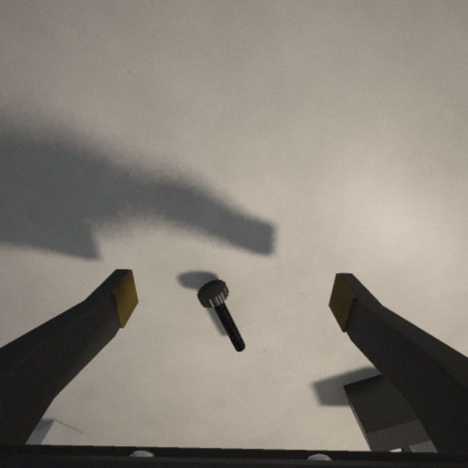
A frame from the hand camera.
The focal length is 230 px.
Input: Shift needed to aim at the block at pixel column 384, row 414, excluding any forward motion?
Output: right by 11.4cm and down by 12.4cm
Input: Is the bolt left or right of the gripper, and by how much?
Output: left by 1.2cm
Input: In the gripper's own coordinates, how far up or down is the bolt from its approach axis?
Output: down by 1.6cm
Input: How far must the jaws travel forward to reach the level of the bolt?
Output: 1.1cm
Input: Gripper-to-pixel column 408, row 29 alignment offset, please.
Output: right by 7.7cm and up by 11.3cm
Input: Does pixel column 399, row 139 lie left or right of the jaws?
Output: right
